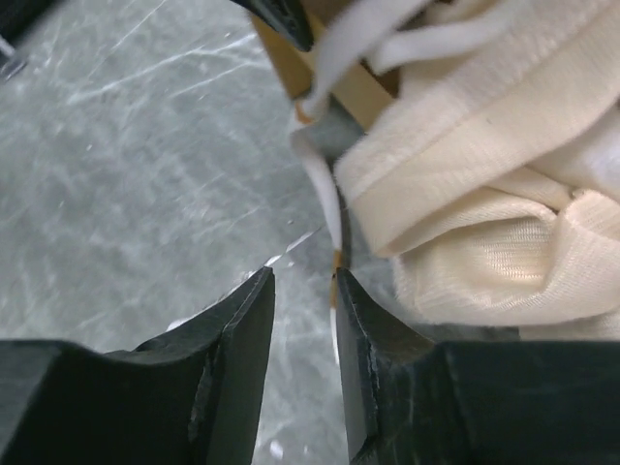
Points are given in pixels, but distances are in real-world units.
Based on this photo, what's the distance between the point at 593,185 and the point at 99,195? 27.1 cm
Quick one: depth of the point at 99,195? 25.7 cm
what is distance of the point at 593,185 to the camera 9.4 cm
What's the depth of the point at 324,442 in this frame? 19.2 cm
the point at 133,220 vs the point at 50,35, which is further away the point at 50,35
What's the camera's distance to the point at 301,330? 20.7 cm
